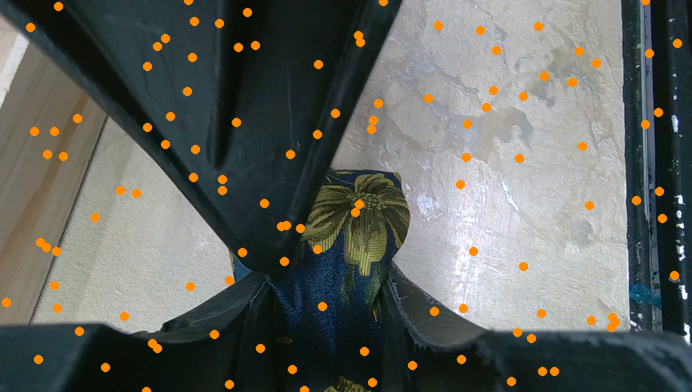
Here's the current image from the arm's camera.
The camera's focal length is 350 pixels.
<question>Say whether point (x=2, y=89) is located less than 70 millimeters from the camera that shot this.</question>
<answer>no</answer>
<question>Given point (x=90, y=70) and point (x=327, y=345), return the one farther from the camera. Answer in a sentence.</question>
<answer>Point (x=327, y=345) is the more distant one.</answer>
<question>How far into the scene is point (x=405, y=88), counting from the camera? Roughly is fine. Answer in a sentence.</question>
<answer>That's 194 millimeters.</answer>
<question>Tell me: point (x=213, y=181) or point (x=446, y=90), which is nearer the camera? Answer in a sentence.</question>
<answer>The closer one is point (x=213, y=181).</answer>
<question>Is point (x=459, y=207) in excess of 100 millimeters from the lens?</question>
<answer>yes</answer>
